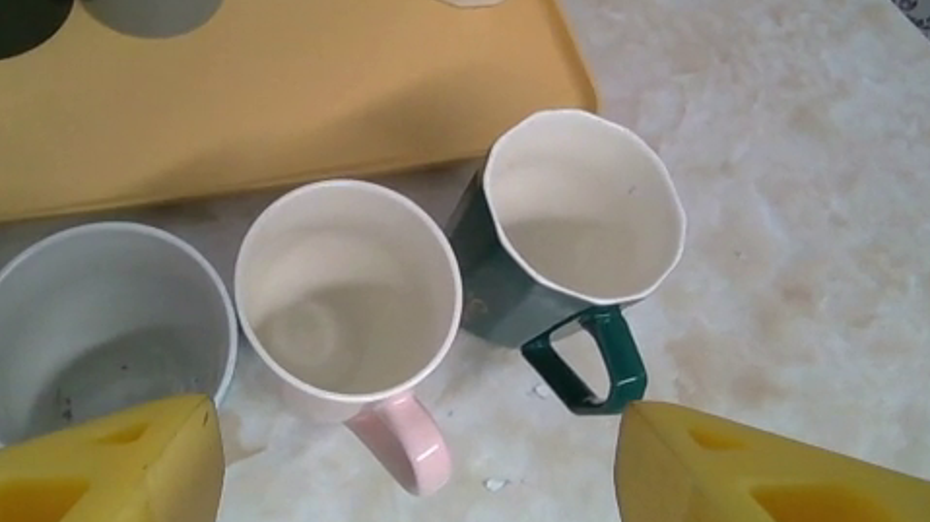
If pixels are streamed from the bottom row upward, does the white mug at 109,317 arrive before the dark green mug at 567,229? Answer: Yes
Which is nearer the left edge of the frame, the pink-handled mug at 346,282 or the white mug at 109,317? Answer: The white mug
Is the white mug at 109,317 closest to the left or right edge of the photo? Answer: Left
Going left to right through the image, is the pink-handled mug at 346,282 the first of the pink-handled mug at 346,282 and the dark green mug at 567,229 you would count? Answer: Yes
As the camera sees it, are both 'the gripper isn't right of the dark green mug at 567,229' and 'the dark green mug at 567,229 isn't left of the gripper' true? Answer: Yes
